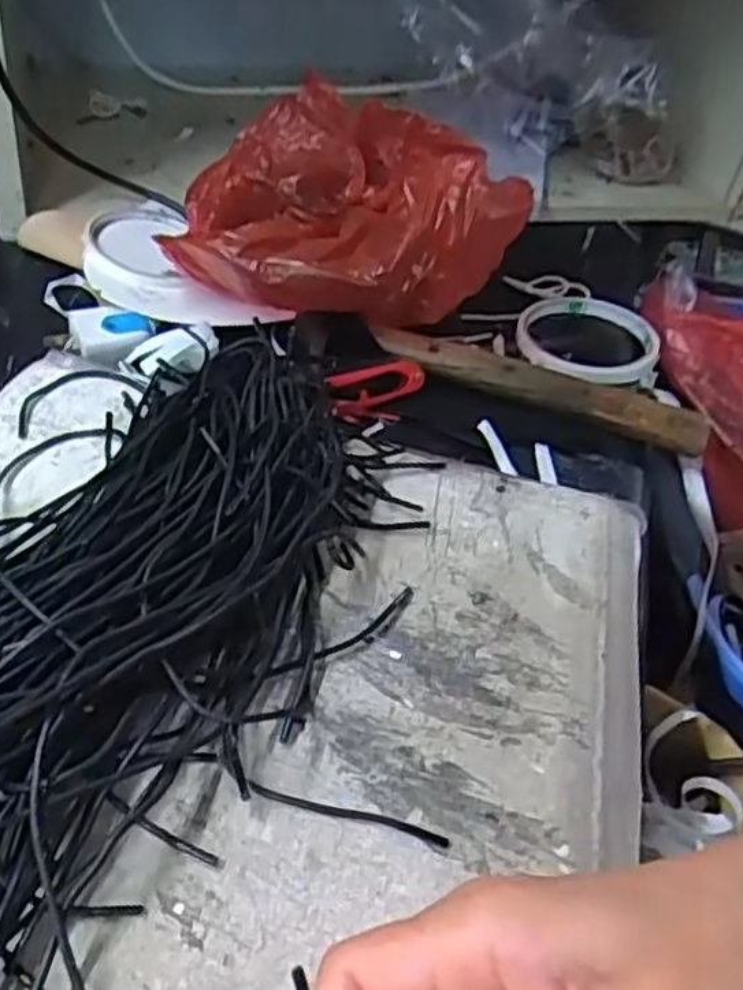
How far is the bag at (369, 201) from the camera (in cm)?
54.1
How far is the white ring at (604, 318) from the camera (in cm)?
56.0
